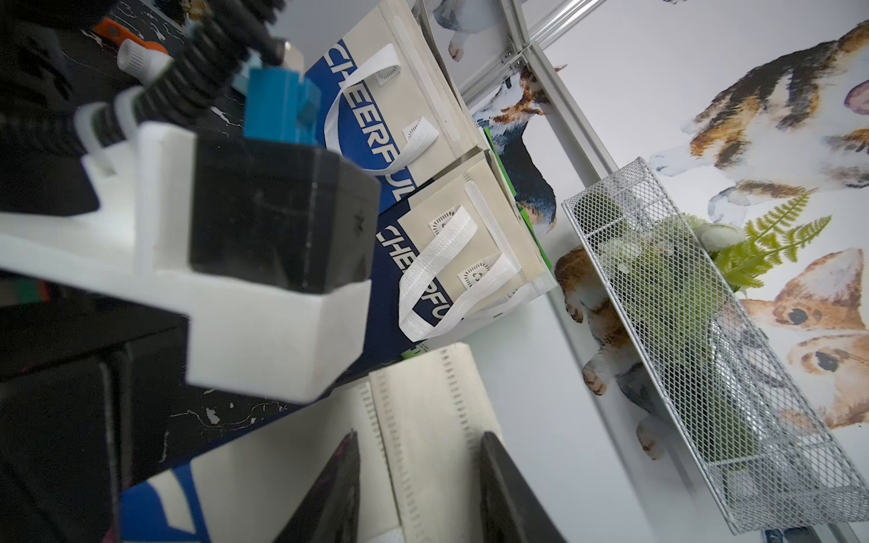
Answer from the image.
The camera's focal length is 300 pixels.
Query: so is the bag at pixel (393, 121) left of the tool tip or what
Return a boolean.
Result: true
Query: so is the white handle strap at pixel (381, 63) left of the tool tip or what
Return a boolean.
Result: true
Query: what's the forward distance to the white handle strap at pixel (381, 63) from the fingertips along the tool axis
(Unit: inches)
Result: about 13.2 inches
